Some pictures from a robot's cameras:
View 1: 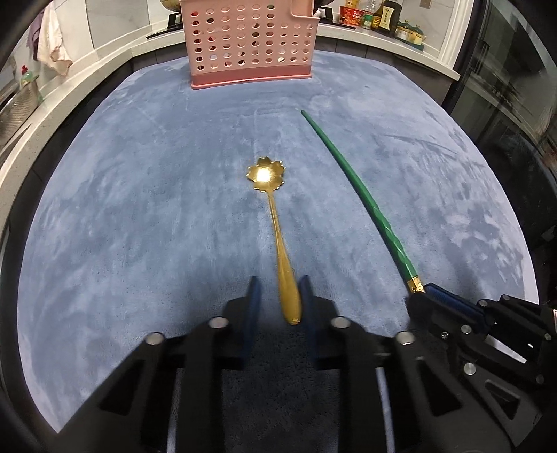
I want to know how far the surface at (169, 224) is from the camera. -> 142 mm.
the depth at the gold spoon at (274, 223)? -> 147 mm.
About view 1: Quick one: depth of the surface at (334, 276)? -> 130 mm.
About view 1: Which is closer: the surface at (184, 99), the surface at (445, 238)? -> The surface at (445, 238).
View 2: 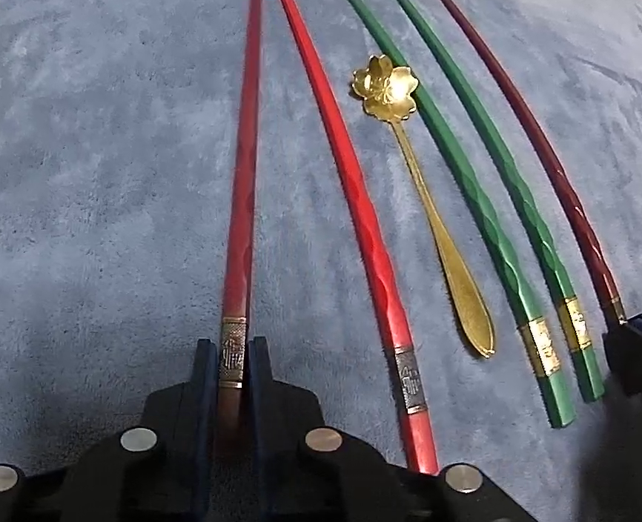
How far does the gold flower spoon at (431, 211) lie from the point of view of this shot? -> 161 mm.
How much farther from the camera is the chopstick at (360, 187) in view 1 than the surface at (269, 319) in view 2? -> 31 mm.
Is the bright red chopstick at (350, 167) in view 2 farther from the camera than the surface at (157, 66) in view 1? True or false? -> False.
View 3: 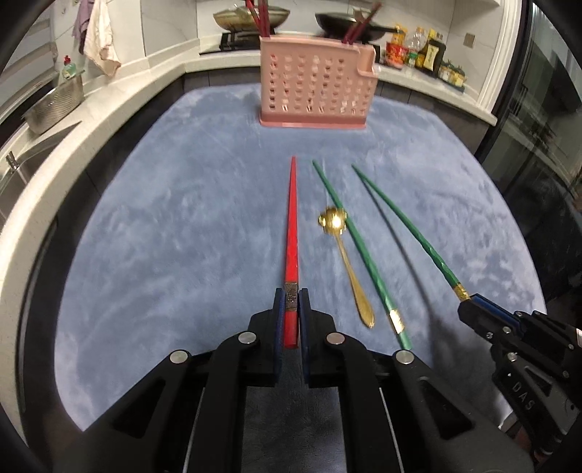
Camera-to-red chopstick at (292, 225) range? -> 199 mm.
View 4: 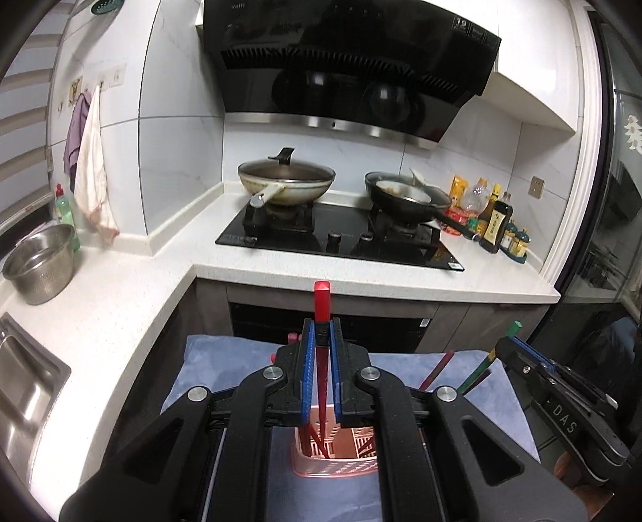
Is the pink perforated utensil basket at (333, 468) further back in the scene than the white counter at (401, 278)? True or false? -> False.
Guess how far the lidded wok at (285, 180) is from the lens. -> 664 mm.
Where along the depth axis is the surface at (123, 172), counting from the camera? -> 433 mm.
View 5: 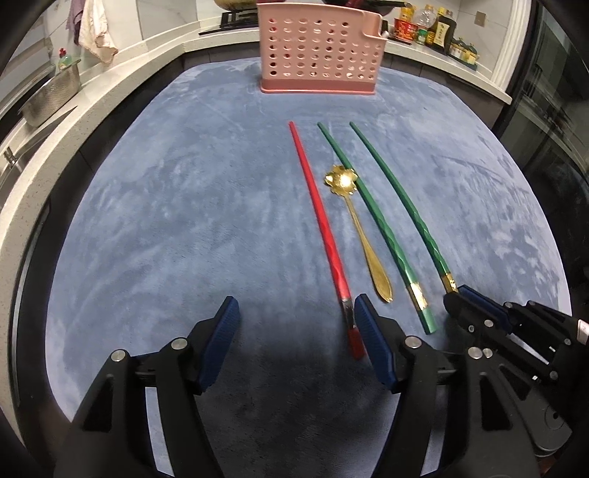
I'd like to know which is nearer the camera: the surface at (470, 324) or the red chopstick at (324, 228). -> The surface at (470, 324).
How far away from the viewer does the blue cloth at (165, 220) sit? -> 172 mm.
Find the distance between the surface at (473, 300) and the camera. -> 123 mm.
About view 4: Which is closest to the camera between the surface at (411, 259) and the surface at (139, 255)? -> The surface at (139, 255).
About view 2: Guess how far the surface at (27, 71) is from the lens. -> 149 mm.
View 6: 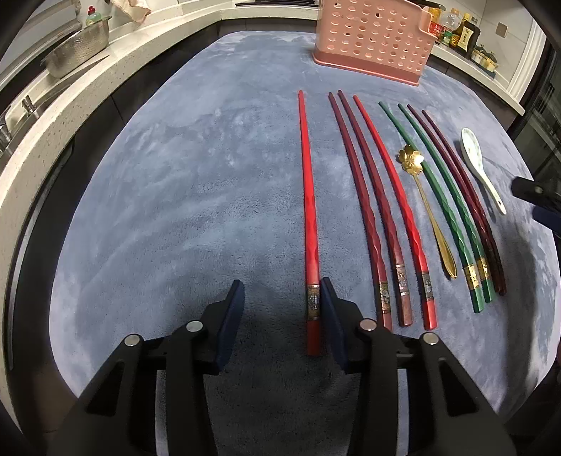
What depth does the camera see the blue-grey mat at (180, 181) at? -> 153 mm.
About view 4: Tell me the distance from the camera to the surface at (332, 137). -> 946 mm.
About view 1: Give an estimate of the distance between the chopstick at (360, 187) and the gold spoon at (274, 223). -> 77 mm.
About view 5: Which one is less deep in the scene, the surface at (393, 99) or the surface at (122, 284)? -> The surface at (122, 284).
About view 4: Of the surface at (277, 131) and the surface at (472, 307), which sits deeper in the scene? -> The surface at (277, 131).
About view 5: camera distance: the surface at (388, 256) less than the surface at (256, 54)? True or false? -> True.
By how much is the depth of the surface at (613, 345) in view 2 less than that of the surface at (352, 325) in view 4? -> 531 mm.
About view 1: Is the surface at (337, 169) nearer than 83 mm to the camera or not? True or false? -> False.
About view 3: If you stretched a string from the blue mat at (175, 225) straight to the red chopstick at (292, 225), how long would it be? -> 123 mm.
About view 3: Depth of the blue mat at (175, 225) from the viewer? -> 211 mm.
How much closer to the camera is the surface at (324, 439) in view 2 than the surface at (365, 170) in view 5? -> 128 mm.
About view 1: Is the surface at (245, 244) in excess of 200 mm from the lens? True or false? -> False.
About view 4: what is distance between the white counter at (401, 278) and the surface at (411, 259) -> 110 mm.
